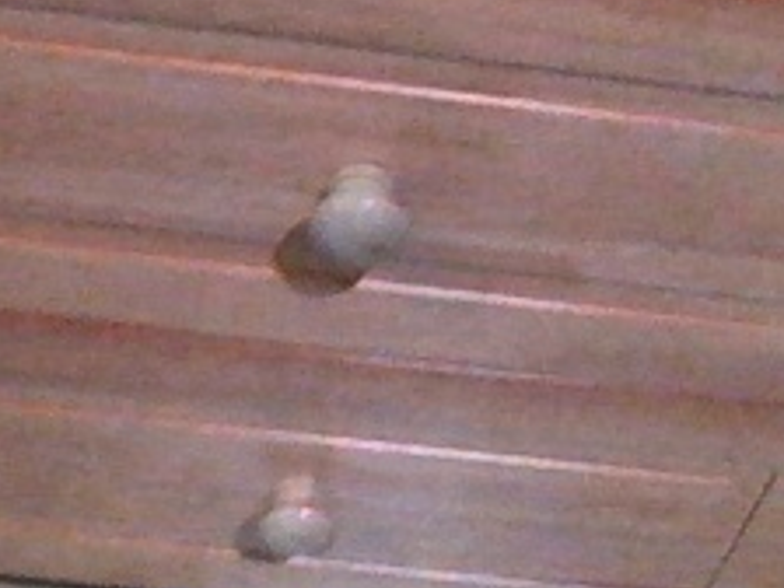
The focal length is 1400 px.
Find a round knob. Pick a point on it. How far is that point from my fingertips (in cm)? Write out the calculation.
Where the fingertips would meet: pixel (422, 433), depth ~ 10.2 cm
Round knob: pixel (358, 222), depth ~ 34.2 cm
Ahead = object depth - fingertip depth = 34.2 - 10.2 = 24.0 cm
Right of the fingertips ~ 0.5 cm
Down from the fingertips ~ -0.1 cm
Distance = sqrt(ahead**2 + right**2 + down**2) = sqrt(24.0**2 + 0.5**2 + (-0.1)**2) = 24.0 cm
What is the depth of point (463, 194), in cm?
35.6
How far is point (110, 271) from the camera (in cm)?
38.2
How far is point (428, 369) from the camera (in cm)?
40.2
